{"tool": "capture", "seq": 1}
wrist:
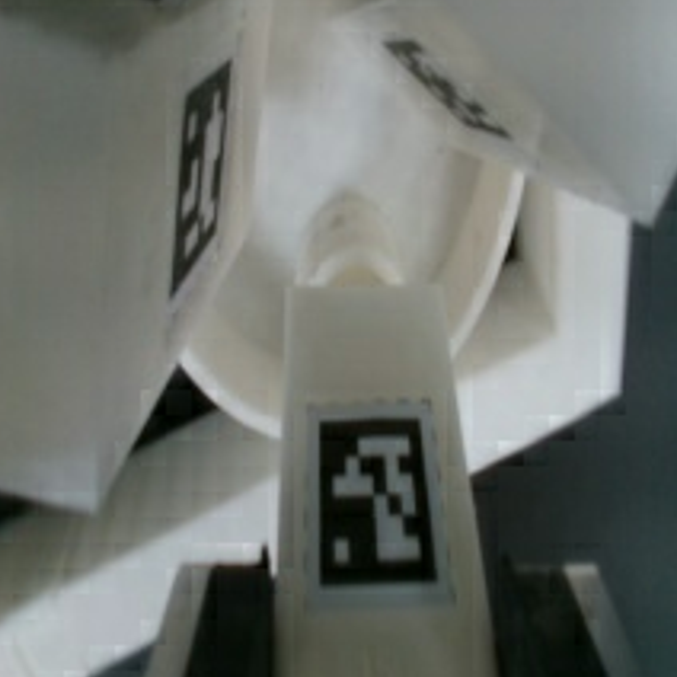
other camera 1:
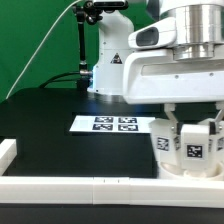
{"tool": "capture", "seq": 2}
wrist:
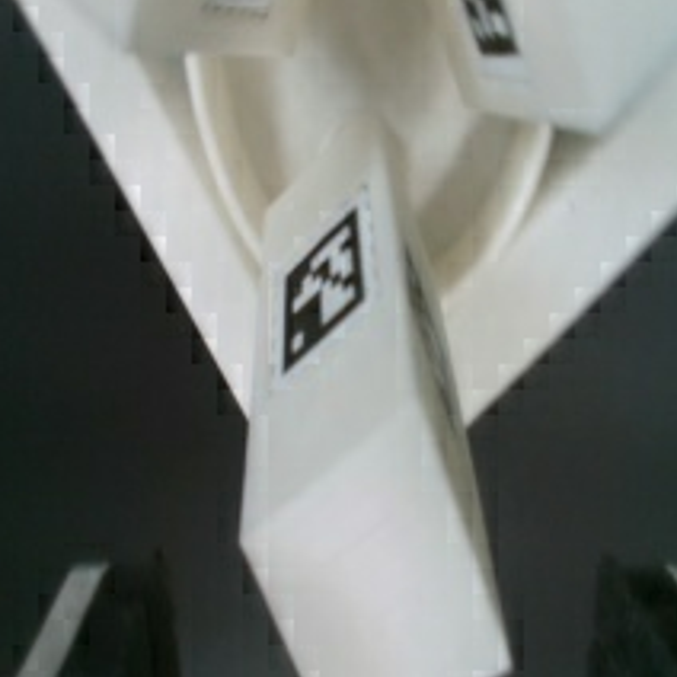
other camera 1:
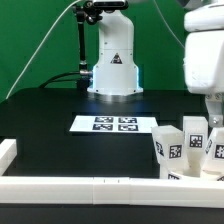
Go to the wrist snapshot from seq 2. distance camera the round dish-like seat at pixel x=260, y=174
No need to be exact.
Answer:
16 cm
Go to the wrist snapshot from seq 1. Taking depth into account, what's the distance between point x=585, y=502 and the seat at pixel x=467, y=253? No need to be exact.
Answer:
10 cm
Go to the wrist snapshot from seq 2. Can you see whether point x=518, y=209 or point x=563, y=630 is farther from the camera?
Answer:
point x=563, y=630
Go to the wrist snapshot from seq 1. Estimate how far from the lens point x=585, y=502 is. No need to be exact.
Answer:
20 cm
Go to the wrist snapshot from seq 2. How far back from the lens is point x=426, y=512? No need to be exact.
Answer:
8 cm
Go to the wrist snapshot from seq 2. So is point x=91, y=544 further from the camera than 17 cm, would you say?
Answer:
yes
